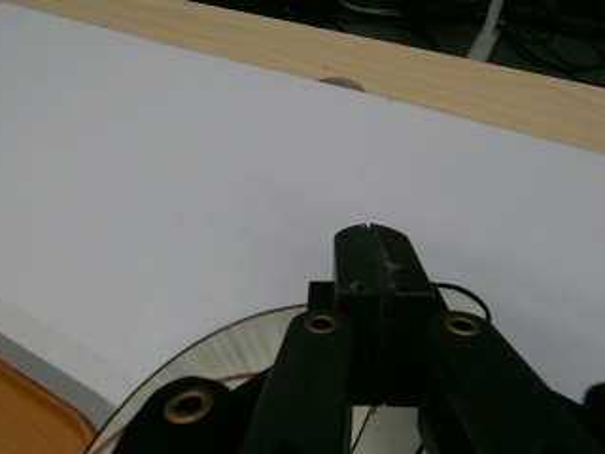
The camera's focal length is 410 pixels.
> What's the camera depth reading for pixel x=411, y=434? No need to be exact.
about 15 centimetres
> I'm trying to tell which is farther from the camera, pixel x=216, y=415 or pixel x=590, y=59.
pixel x=590, y=59
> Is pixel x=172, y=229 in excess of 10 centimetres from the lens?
yes
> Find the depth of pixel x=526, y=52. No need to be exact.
about 143 centimetres
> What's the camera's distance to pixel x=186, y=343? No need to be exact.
about 19 centimetres
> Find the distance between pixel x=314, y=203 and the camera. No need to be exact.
about 23 centimetres
